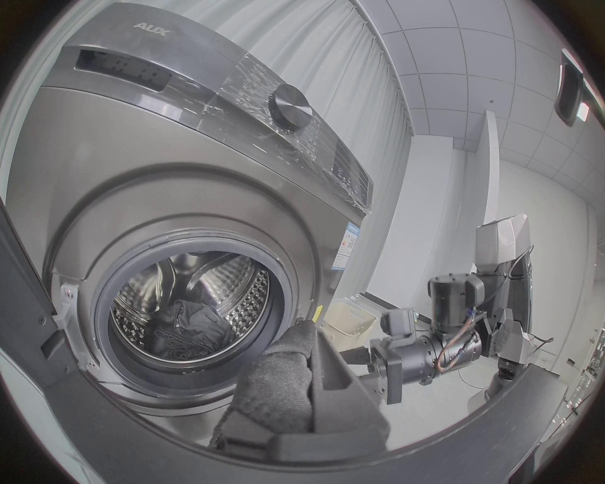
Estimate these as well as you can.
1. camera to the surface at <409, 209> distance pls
about 219.2 centimetres
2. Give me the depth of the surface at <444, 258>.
about 187.4 centimetres
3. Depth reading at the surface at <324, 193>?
about 26.6 centimetres
